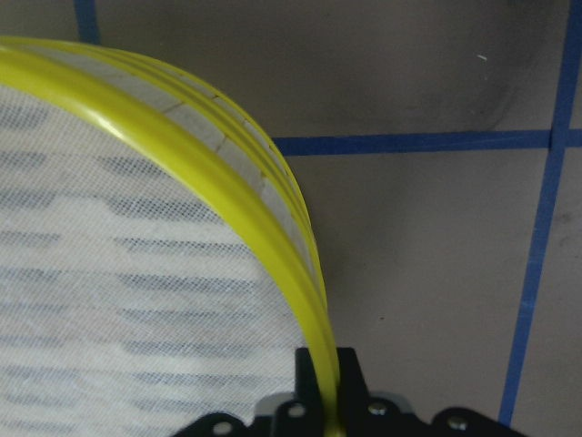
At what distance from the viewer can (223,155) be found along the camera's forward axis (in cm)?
11.6

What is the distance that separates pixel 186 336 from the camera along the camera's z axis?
0.163 metres

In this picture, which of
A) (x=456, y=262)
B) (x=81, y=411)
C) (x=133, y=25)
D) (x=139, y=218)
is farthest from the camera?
(x=456, y=262)

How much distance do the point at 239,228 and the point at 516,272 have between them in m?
0.211

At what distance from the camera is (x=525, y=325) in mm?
268

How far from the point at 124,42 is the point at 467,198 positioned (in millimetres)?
200

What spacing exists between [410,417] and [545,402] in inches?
9.51

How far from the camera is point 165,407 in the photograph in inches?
6.90

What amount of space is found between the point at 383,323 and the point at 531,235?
4.04 inches

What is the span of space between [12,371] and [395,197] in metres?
0.198

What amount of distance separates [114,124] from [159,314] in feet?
0.283

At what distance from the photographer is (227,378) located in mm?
168

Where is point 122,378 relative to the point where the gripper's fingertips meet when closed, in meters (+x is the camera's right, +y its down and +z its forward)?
(-0.082, 0.006, 0.012)

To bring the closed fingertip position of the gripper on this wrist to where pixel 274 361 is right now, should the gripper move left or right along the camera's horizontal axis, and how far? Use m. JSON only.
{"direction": "left", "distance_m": 0.019}

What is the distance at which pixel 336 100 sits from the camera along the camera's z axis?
21.8cm

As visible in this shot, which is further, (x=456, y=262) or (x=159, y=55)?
(x=456, y=262)

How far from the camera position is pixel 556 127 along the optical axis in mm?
228

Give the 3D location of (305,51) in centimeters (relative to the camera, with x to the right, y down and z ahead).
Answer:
(0.4, -8.2, 21.0)

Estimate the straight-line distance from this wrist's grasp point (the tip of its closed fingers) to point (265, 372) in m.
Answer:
0.023

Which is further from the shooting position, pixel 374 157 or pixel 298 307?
pixel 374 157

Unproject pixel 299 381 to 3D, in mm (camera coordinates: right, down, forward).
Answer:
(1, 52, 132)

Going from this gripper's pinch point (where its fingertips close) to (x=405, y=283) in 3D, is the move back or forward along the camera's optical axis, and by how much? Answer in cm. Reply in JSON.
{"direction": "forward", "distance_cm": 9.5}

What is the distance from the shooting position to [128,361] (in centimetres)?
16.9

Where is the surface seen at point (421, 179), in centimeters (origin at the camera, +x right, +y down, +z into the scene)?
(7.0, -2.0, 23.4)

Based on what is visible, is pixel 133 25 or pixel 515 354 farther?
pixel 515 354

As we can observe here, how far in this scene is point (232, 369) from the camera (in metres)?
0.166

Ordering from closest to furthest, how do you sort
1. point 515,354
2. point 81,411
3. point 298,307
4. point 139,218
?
1. point 298,307
2. point 139,218
3. point 81,411
4. point 515,354
